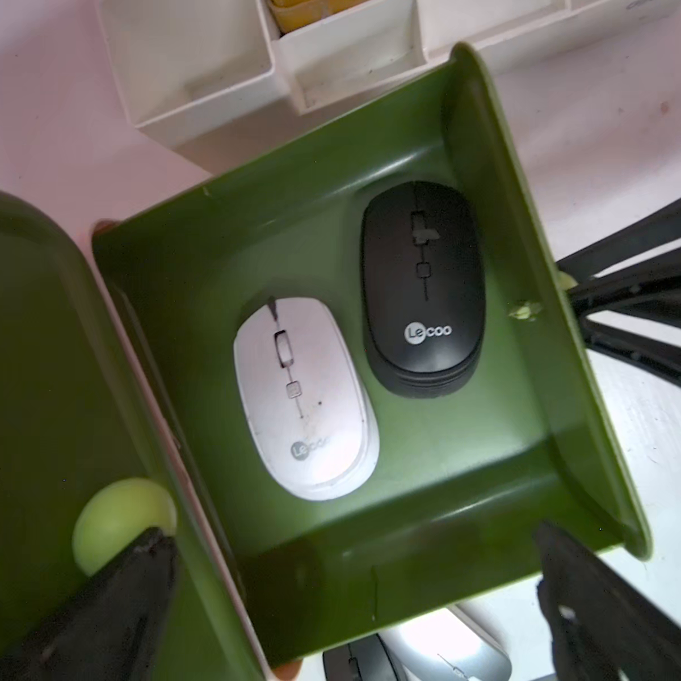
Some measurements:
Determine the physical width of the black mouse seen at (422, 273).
Roughly 2.2 inches.
